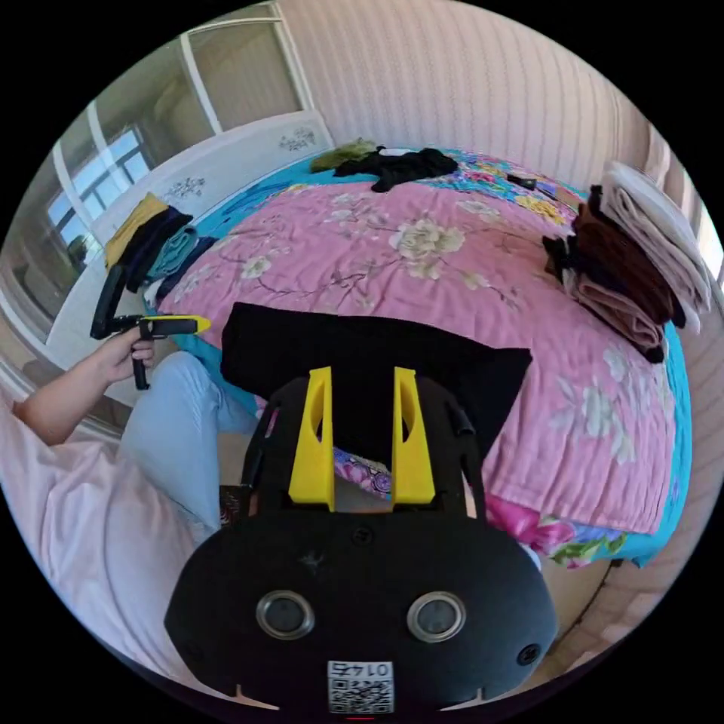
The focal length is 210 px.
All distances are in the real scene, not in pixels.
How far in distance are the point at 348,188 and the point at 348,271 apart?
0.610 m

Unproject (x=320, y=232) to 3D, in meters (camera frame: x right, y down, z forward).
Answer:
(-0.123, -0.398, 0.529)

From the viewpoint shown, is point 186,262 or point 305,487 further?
point 186,262

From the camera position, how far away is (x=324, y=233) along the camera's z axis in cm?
52.6

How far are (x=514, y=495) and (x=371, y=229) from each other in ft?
2.150

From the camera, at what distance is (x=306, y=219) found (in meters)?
0.589

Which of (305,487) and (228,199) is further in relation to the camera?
(228,199)

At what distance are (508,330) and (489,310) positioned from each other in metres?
0.050

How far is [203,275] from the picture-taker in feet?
1.755

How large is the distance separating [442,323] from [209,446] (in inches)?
20.33

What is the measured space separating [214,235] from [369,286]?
3.122 ft

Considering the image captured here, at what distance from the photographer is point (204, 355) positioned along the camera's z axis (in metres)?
0.448

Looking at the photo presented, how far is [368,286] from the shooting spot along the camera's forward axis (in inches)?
15.46

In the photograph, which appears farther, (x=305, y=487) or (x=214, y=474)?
(x=214, y=474)

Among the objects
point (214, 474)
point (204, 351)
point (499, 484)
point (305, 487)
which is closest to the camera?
point (305, 487)

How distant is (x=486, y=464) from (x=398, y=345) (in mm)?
208

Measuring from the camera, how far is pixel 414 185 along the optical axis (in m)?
0.628

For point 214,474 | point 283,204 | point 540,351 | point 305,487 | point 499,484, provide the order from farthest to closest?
1. point 283,204
2. point 214,474
3. point 540,351
4. point 499,484
5. point 305,487

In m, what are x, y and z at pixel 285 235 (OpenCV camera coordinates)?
(-0.239, -0.413, 0.546)

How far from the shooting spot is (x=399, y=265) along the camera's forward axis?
41.2cm

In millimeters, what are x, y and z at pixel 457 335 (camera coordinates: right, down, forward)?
(145, -55, 307)

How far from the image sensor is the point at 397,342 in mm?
316

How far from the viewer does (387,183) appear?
2.041 ft
